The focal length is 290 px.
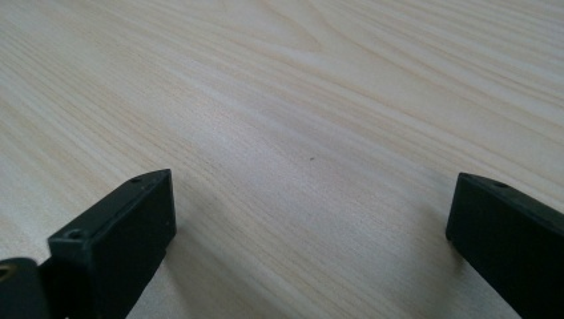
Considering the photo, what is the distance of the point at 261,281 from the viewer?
0.091 meters

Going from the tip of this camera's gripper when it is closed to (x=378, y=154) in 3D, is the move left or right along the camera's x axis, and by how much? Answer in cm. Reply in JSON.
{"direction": "right", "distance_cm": 2.9}

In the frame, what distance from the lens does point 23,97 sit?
124mm

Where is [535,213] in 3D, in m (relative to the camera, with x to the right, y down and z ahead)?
(0.055, 0.011, 0.062)

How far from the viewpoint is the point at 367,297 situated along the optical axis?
0.089 m

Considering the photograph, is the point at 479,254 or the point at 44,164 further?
the point at 44,164

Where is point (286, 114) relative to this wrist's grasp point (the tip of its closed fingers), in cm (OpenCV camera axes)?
(-0.7, -2.7, 0.7)

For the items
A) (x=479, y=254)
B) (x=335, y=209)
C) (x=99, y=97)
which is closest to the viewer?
(x=479, y=254)

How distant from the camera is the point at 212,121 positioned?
0.118 metres

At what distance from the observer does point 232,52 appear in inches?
5.34

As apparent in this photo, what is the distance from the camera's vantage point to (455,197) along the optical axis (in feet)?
0.273

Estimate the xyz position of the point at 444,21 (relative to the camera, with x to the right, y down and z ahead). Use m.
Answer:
(0.084, -0.071, 0.146)

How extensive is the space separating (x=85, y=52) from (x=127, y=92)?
3.5 cm

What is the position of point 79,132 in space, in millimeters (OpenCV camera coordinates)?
(-82, -11, 116)

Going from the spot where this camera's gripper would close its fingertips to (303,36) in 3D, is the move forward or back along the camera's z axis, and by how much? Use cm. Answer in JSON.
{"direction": "forward", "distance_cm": 2.8}

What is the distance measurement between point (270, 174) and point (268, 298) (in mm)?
42

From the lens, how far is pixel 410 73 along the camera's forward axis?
130 mm

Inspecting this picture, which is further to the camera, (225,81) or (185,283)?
(225,81)

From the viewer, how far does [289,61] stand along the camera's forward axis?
5.24 inches

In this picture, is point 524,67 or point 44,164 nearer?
point 44,164

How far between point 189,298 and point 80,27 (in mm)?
143

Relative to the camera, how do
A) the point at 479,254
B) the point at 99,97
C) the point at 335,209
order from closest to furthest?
1. the point at 479,254
2. the point at 335,209
3. the point at 99,97

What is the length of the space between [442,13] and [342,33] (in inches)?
2.19

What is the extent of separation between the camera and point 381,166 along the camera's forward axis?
109 millimetres

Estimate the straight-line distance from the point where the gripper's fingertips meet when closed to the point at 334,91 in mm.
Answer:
43

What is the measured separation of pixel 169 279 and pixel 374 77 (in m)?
0.114

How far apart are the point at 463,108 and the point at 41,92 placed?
0.182 metres
